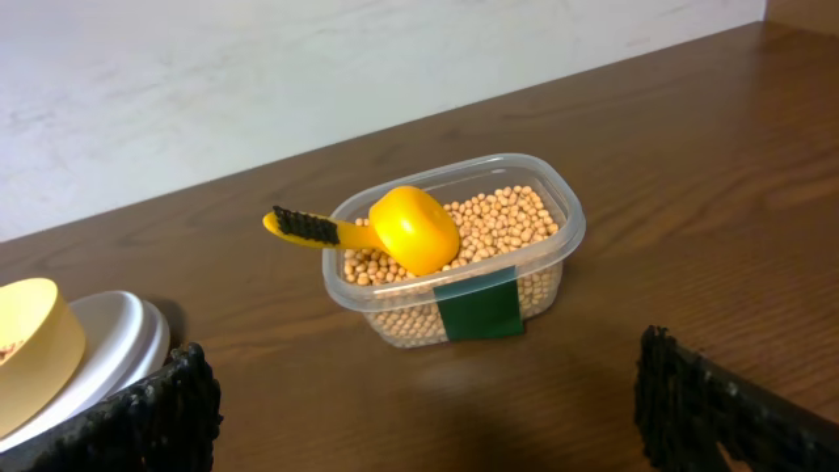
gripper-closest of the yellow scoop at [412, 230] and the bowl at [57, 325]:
The yellow scoop
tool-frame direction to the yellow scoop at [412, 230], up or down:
Down
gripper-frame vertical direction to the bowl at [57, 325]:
Down
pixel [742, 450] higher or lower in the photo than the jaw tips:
Lower
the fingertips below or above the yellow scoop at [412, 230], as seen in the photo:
Below
